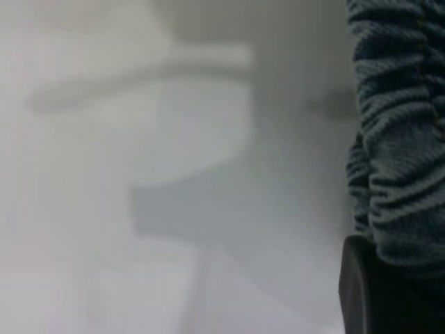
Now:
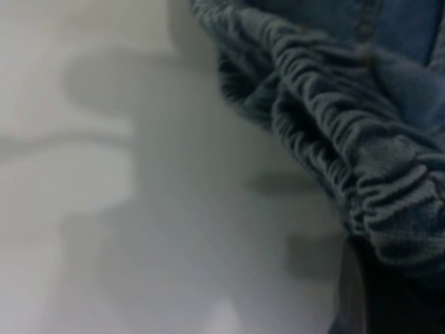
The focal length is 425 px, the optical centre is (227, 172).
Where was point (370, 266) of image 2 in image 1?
on the gripper
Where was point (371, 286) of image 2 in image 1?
on the gripper
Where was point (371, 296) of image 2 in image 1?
on the gripper
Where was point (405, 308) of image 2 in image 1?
on the gripper
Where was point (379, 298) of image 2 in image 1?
on the gripper
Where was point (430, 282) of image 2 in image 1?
on the gripper
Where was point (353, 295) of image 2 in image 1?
on the gripper
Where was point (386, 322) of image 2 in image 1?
on the gripper
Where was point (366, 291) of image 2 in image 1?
on the gripper
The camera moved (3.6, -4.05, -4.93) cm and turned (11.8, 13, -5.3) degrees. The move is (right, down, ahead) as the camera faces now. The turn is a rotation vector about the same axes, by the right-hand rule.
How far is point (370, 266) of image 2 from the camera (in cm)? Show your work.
Same point in image 1: it moves with the camera, so can't triangulate
Estimated depth ≈ 10.8 cm
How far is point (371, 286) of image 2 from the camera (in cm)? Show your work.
Same point in image 1: it moves with the camera, so can't triangulate
Estimated depth ≈ 9.9 cm
